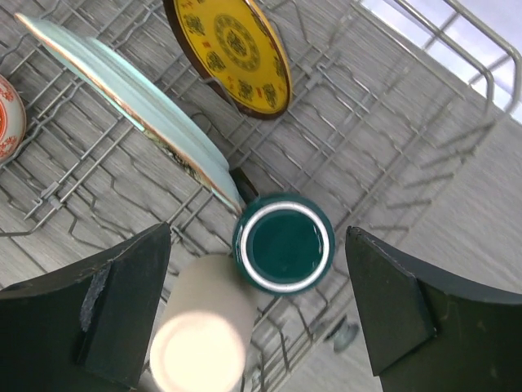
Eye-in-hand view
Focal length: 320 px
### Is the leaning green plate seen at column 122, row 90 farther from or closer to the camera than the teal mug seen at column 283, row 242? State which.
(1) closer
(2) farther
1

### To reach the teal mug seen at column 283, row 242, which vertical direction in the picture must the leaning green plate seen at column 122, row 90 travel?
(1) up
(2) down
2

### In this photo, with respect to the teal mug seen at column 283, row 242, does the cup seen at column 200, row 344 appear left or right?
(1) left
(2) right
1

